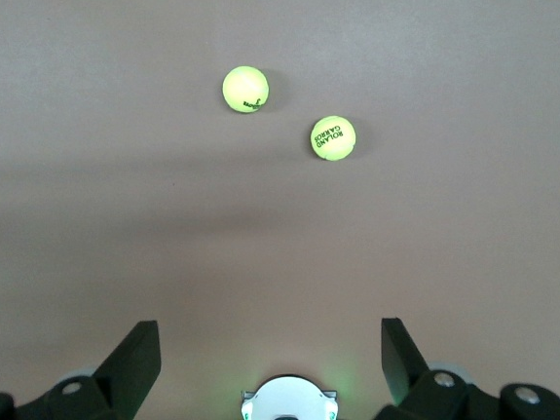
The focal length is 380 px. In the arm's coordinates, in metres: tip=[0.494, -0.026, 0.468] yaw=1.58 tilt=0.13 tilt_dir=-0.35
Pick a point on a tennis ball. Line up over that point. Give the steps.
Tennis ball: pixel (244, 88)
Where the gripper would land: (298, 156)
Gap right in the picture ≈ -0.075 m
Gap up in the picture ≈ 0.110 m
Picture right, in the arm's axes = (cos(yaw), sin(yaw)) = (cos(1.58), sin(1.58)) = (-0.009, 1.000)
Picture up, in the arm's axes = (-sin(yaw), cos(yaw)) = (-1.000, -0.009)
Move = gap right × picture right + gap up × picture up = -0.075 × (-0.009, 1.000) + 0.110 × (-1.000, -0.009) = (-0.109, -0.076) m
New position = tip + move = (0.494, -0.026) + (-0.109, -0.076) = (0.385, -0.102) m
Length of the move = √((-0.109)² + (-0.076)²) = 0.133 m
Lined up before moving (within 0.02 m)? 0.133 ≥ 0.02, so no
